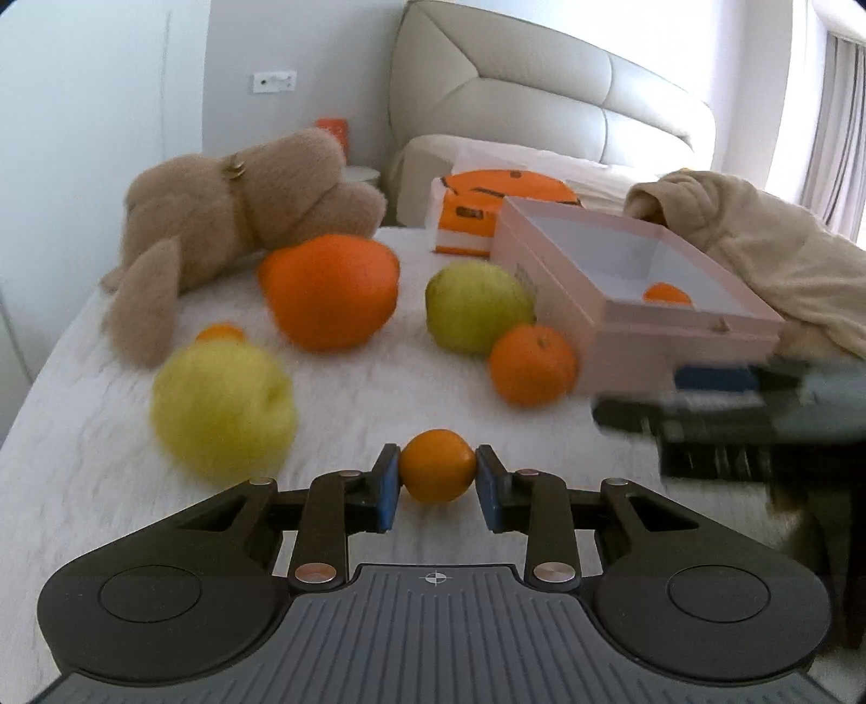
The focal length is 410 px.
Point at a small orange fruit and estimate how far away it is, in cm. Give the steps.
Pixel: (533, 365)
Endpoints: (509, 331), (554, 400)
Size in the image = sqrt((554 - 509)^2 + (400 - 331)^2) = 82 px
Real size: about 4.4 cm
Depth = focal length * real size / size in the image = 410 * 4.4 / 82 = 22.0 cm
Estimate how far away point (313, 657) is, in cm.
4.1
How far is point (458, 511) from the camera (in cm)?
16.2
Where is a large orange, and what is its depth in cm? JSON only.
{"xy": [329, 289], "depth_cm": 21.0}
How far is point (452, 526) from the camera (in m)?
0.156
